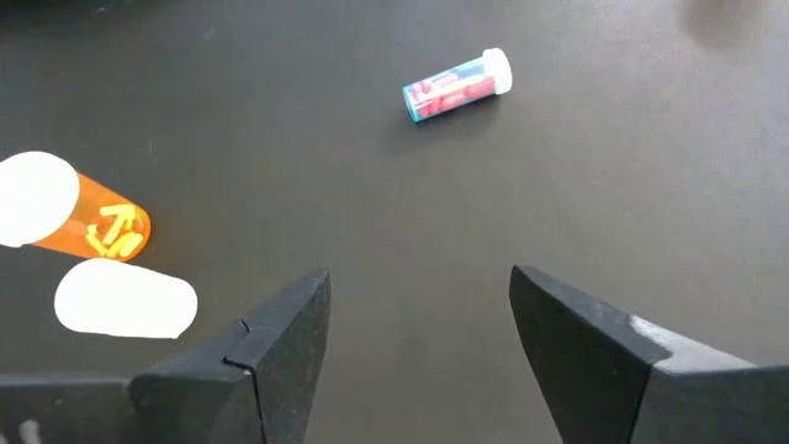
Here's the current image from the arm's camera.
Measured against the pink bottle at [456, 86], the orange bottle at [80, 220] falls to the left in the image.
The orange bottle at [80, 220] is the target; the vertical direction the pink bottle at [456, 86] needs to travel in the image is down.
